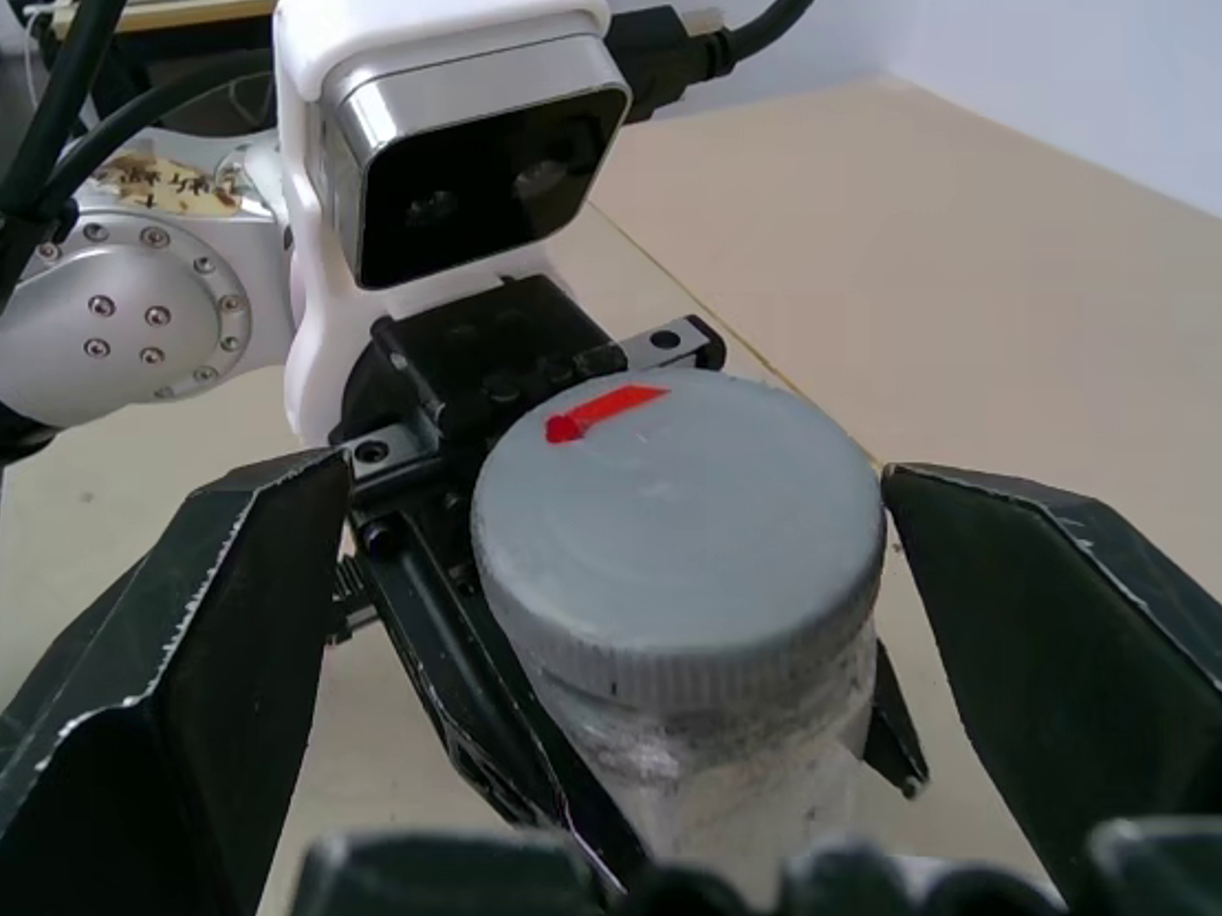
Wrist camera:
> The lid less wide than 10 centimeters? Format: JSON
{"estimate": true}
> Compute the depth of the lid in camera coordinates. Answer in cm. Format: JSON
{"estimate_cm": 9.7}
